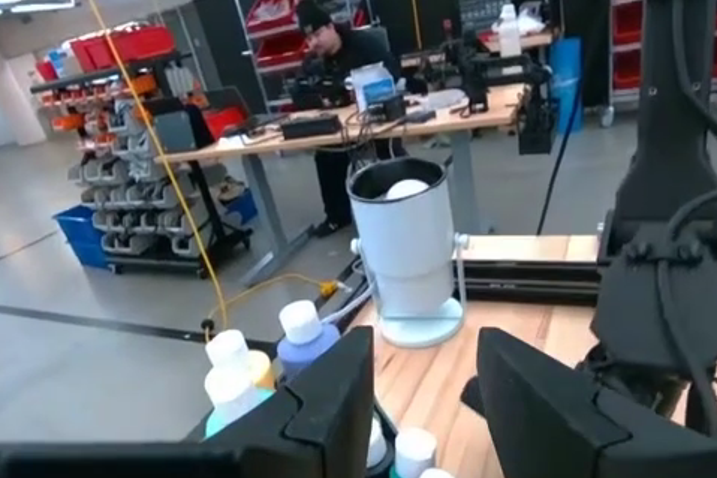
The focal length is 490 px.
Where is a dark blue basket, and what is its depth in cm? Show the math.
Pixel: (83, 234)
Edge pixels: (69, 208), (102, 267)
Apparent size = sqrt((102 - 69)^2 + (267 - 208)^2) = 68 px
True size: about 45.8 cm
Distance from the camera = focal length * true size / apparent size = 490 * 45.8 / 68 = 330.0 cm
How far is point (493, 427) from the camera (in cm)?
9.6
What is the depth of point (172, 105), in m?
2.411
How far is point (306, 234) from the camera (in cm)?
316.0
